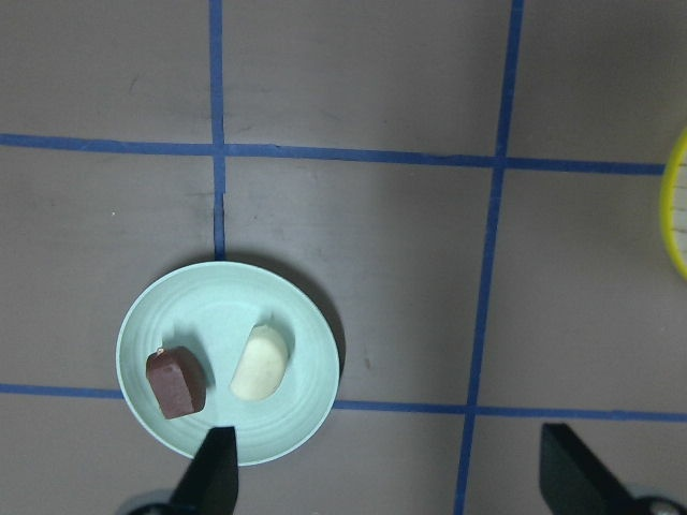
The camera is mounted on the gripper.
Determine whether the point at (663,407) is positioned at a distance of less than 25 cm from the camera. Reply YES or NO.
NO
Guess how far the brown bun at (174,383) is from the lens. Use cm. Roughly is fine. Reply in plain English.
From the viewpoint of this photo, the brown bun at (174,383) is 43 cm away.
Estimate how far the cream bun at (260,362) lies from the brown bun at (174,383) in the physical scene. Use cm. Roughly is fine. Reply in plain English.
The brown bun at (174,383) and the cream bun at (260,362) sit about 8 cm from each other.
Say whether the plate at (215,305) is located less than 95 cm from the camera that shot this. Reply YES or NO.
YES
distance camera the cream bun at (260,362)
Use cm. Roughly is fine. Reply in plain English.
From the lens, the cream bun at (260,362) is about 42 cm away.
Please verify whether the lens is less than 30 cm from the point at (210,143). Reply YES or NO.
NO
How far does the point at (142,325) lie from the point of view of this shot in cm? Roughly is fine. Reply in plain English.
From the viewpoint of this photo, the point at (142,325) is 45 cm away.
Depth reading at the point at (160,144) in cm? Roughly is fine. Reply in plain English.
The point at (160,144) sits 42 cm from the camera.
